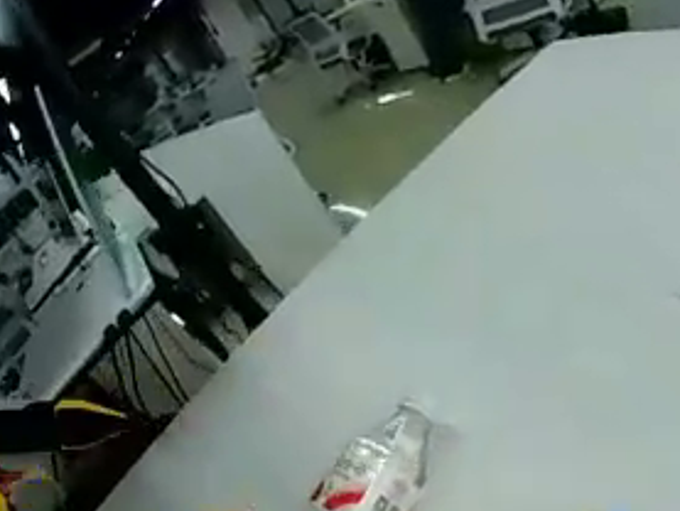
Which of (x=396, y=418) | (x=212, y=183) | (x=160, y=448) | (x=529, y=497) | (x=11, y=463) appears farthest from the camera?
(x=212, y=183)

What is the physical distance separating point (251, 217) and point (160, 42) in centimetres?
402.1

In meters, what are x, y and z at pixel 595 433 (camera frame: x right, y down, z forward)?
(0.165, 0.116, 0.295)

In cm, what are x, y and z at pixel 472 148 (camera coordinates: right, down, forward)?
(18.8, -15.6, 72.0)

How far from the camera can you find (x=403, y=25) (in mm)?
4005

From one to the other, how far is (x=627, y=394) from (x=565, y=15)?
281.6 centimetres

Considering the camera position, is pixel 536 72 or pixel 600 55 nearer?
pixel 600 55

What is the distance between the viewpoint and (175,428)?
57.7 cm

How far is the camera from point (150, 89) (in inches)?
203.75

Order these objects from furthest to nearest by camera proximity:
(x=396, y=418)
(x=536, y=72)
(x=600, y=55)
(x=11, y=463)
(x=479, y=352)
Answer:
(x=536, y=72) > (x=600, y=55) > (x=479, y=352) > (x=396, y=418) > (x=11, y=463)

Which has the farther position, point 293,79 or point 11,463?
point 293,79

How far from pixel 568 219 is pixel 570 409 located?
8.84 inches

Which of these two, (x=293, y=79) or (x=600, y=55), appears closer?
(x=600, y=55)

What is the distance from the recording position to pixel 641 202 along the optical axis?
0.437m

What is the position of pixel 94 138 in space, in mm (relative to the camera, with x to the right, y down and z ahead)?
(-324, -155, 615)

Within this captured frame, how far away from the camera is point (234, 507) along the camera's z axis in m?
0.423

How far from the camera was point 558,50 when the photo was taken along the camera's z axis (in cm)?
86.7

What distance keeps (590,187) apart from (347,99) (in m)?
4.397

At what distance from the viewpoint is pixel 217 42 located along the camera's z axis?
530.3 centimetres

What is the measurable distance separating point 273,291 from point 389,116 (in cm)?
193.2

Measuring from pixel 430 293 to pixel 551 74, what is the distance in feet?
1.696

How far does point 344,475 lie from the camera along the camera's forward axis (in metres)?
0.317

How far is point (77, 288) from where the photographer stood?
0.748m
